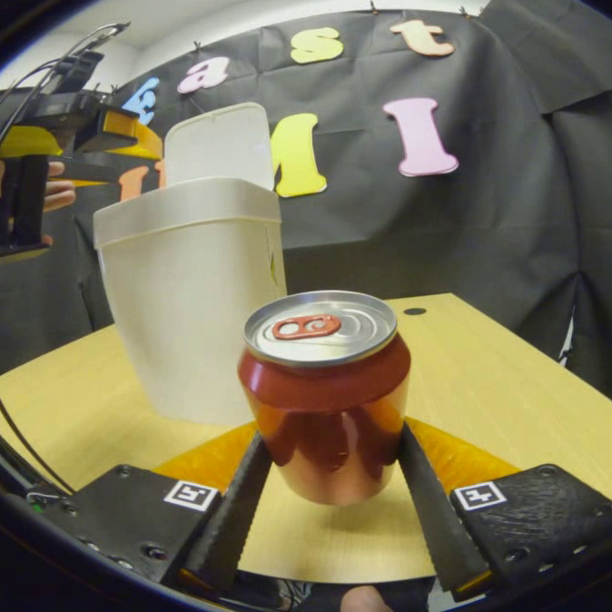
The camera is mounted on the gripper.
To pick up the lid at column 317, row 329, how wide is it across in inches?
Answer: 2.0 inches
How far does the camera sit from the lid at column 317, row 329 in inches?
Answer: 3.6 inches
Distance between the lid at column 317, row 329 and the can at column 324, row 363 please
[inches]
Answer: 0.7 inches
